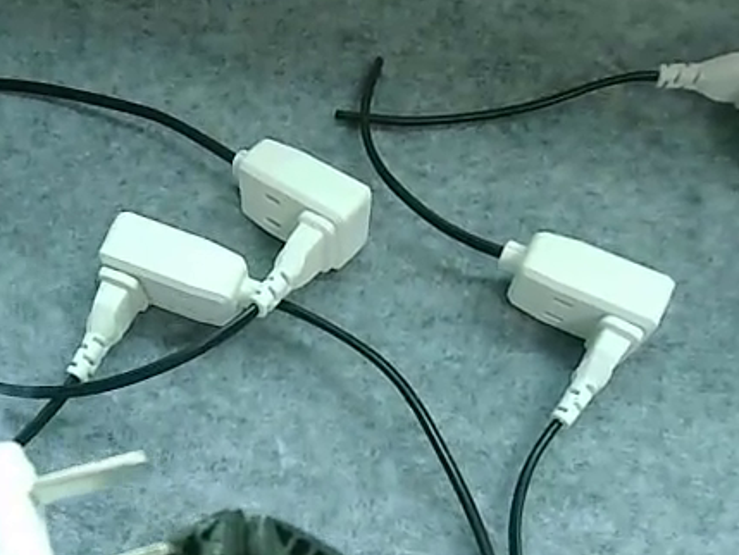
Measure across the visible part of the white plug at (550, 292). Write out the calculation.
True size ≈ 5.5 cm
Opposite edges: (503, 250), (624, 358)
Size in the image = √((624 - 503)² + (358 - 250)²) = 162 px
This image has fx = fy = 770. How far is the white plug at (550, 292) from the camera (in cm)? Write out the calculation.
Distance from the camera = focal length · true size / size in the image = 770 · 5.5 / 162 = 26.1 cm
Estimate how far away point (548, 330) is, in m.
0.283
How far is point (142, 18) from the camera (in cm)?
35.3
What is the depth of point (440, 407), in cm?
27.1
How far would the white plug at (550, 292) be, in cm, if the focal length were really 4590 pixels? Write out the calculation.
Distance from the camera = focal length · true size / size in the image = 4590 · 5.5 / 162 = 155.8 cm
